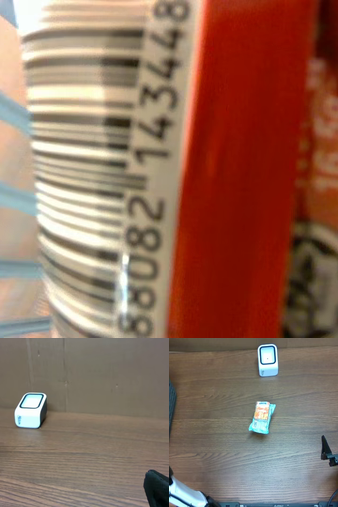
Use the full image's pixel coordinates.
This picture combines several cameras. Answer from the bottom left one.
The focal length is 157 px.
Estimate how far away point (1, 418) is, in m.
0.613
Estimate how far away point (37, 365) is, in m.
0.605
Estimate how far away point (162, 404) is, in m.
0.557
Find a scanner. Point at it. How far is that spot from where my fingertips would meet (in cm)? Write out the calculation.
Where the fingertips would meet: at (70, 476), depth ≈ 9.5 cm
Scanner: at (31, 409), depth ≈ 51.5 cm
Ahead = object depth − fingertip depth = 51.5 − 9.5 = 42.0 cm
Right of the fingertips ≈ -12.6 cm
Down from the fingertips ≈ -6.6 cm
Straight-line distance = √(ahead² + right² + down²) = √(42.0² + (-12.6)² + (-6.6)²) = 44.3 cm
